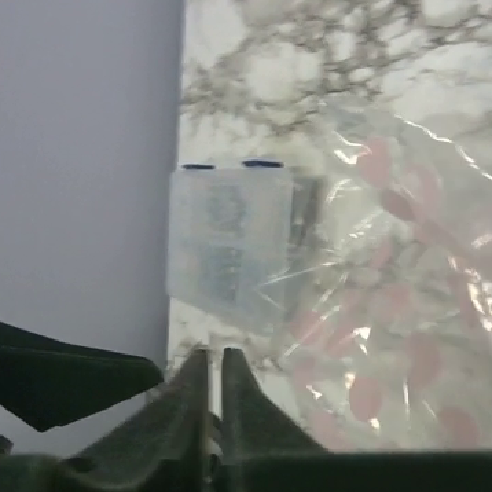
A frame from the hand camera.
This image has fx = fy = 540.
Relative to my fingers, the bag at pixel (455, 330) is on my right.
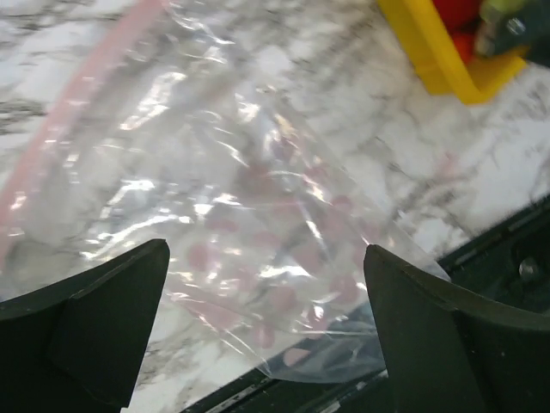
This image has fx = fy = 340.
Relative to my fingers, the bag at pixel (241, 216) is on my left.
